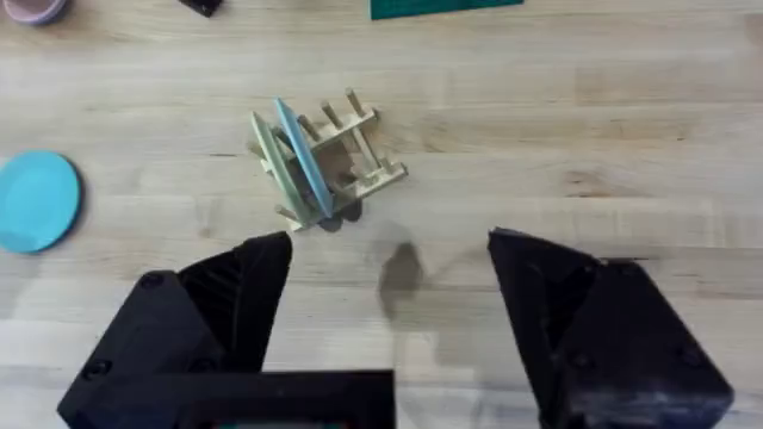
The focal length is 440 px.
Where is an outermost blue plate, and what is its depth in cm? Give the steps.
Position in the image: (41, 196)
Edge pixels: (40, 151), (40, 249)
Size in the image = 249 - 151 = 98 px
Physical size ≈ 11.1 cm
Distance = focal length · physical size / size in the image = 440 · 11.1 / 98 = 49.8 cm
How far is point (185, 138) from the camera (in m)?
0.479
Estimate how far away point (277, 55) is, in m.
0.480
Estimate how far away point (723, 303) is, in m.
0.385
